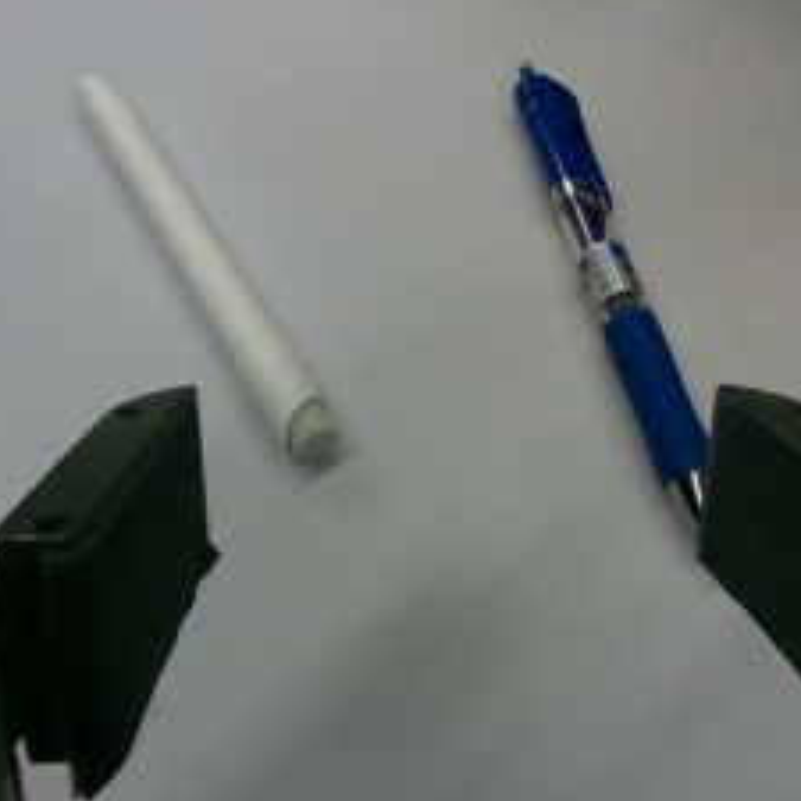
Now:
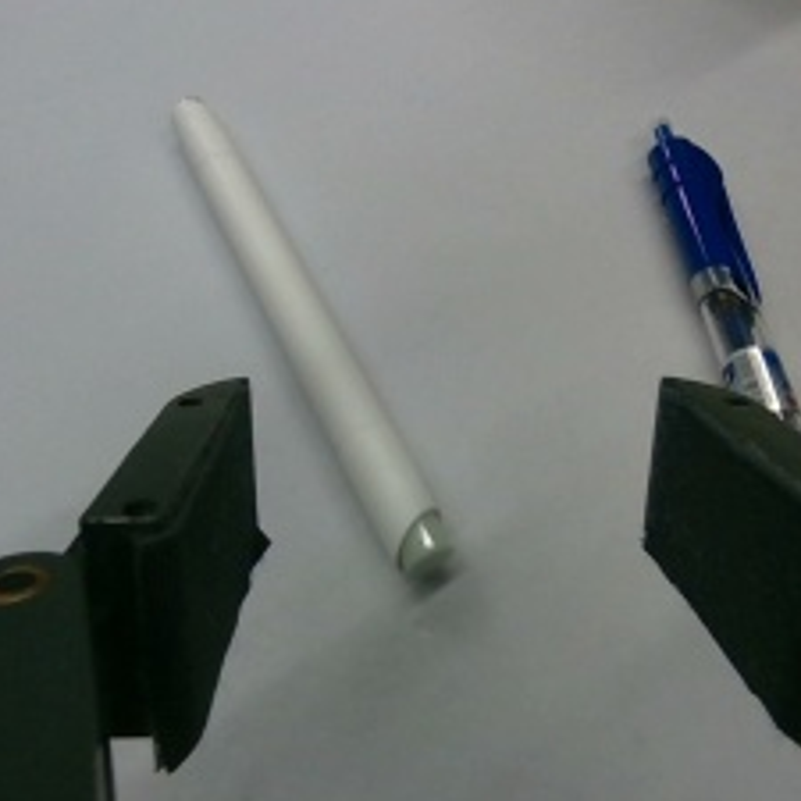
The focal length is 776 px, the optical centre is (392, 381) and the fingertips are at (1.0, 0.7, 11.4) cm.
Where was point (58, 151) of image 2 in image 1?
out of view
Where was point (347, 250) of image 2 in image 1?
[243, 197]
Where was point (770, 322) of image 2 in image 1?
[623, 224]
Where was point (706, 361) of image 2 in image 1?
[567, 261]
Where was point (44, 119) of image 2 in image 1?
out of view
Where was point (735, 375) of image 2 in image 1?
[586, 267]
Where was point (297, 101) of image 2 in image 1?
[194, 72]
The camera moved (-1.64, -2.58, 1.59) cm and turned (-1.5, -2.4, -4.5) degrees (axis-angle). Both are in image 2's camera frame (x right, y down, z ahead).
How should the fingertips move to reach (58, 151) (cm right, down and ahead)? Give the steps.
Same point in image 1: out of view, so can't triangulate
Estimated depth ≈ 22.2 cm
Right of the camera = (x − centre x) × depth / focal length = (58 − 392) × 22.2 / 776 = -9.6 cm
Down from the camera = (y − centre y) × depth / focal length = (151 − 381) × 22.2 / 776 = -6.6 cm
From the fingertips = (right, down, depth) − fingertips = (-9.6, -6.6, 22.2) − (1.0, 0.7, 11.4) = (-10.6, -7.3, 10.8) cm
Is that point where the fingertips would close? no
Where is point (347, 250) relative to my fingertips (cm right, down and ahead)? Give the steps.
Same point in image 1: (243, 197)
Lens distortion: small
Corrected for the turn = (243, 197) rotated by (1.5, 2.4, 4.5) degrees = (291, 167)
Parallax in y = 167 − 250 = -83 px
Pixels from centre = 167 − 381 = -214 px
Depth = (focal length × move down − pixels from centre × move ahead) / parallax = (776 × (-2.58) − (-214) × 1.59) / (-83) = (-2002.08 − (-340.26)) / (-83) = -1661.82 / (-83) = 20.0 cm
Right of the camera = (x − centre x) × depth / focal length = (347 − 392) × 20.0 / 776 = -1.2 cm
Down from the camera = (y − centre y) × depth / focal length = (250 − 381) × 20.0 / 776 = -3.4 cm
From the fingertips = (right, down, depth) − fingertips = (-1.2, -3.4, 20.0) − (1.0, 0.7, 11.4) = (-2.2, -4.1, 8.6) cm
Is that point where the fingertips would close? no
